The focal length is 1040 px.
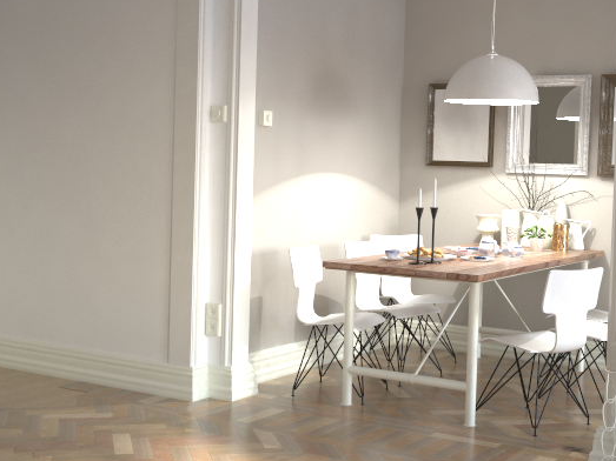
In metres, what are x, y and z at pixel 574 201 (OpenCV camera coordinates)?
(1.69, -0.18, 6.61)

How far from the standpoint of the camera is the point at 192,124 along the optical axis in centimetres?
536

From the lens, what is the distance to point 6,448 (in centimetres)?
446

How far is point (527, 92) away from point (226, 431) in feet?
7.99

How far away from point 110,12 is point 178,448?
245 centimetres

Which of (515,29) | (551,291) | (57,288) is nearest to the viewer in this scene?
(551,291)

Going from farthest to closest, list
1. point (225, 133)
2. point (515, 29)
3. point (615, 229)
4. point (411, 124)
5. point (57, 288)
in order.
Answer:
point (411, 124)
point (515, 29)
point (57, 288)
point (225, 133)
point (615, 229)

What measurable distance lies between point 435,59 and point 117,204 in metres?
2.59

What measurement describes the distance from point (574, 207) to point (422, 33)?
160 centimetres

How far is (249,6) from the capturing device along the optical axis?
5395mm

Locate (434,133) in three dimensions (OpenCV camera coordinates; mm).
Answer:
(861, -665, 7108)

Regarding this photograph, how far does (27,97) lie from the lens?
600 centimetres

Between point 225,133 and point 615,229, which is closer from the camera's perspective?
point 615,229

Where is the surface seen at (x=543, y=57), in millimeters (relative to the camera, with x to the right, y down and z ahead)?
(1518, -1120, 6680)

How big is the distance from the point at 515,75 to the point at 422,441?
2.10 metres

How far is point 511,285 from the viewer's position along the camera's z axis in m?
6.86

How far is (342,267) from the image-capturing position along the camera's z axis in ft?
17.2

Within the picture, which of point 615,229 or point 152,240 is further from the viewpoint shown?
point 152,240

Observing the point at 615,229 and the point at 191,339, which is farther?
the point at 191,339

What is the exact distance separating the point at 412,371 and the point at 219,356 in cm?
140

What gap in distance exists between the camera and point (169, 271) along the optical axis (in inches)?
216

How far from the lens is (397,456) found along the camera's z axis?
14.7ft

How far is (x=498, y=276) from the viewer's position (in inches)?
199
